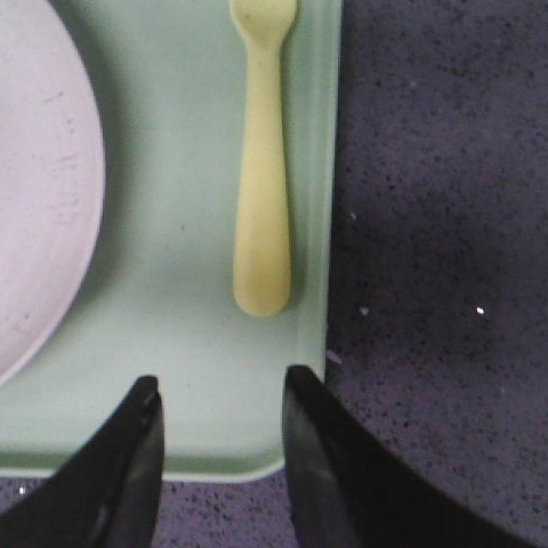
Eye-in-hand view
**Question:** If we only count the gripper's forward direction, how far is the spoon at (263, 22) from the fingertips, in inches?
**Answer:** approximately 5.3 in

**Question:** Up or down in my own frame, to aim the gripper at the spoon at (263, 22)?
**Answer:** up

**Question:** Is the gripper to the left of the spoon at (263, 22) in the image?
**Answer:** yes

